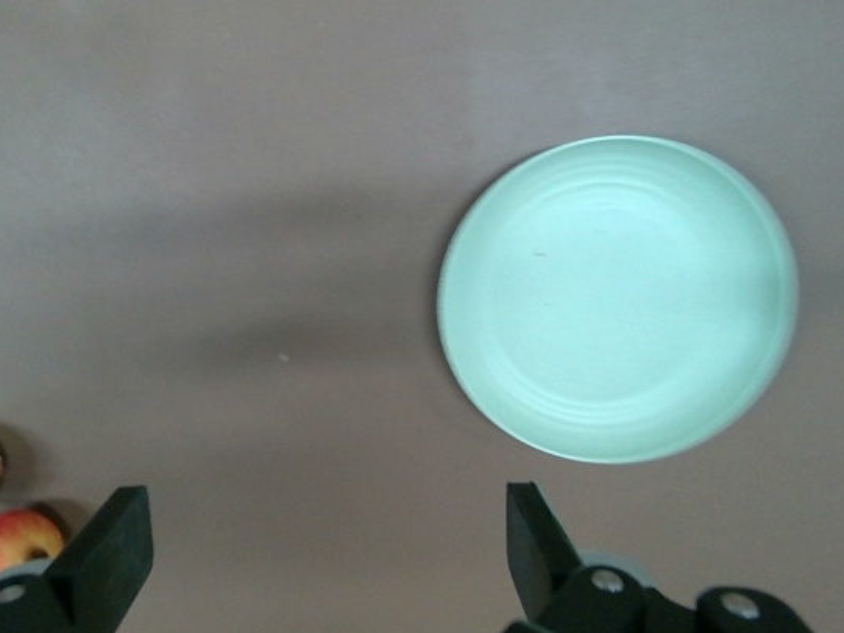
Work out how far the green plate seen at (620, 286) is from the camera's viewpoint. 42 centimeters
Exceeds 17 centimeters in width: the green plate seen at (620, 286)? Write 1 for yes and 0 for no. 1
